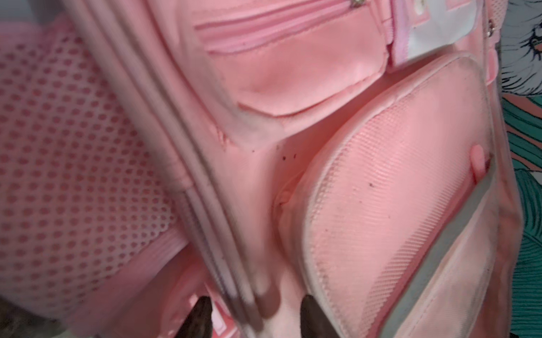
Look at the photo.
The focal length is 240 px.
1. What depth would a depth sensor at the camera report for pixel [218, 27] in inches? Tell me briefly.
It's 2.7 inches away.
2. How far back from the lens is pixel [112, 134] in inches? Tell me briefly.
About 2.6 inches from the camera.
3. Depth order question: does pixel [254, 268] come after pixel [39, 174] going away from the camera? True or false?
true
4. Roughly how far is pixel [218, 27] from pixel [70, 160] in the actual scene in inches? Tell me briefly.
2.1 inches
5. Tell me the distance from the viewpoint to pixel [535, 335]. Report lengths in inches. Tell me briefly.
Approximately 22.2 inches.
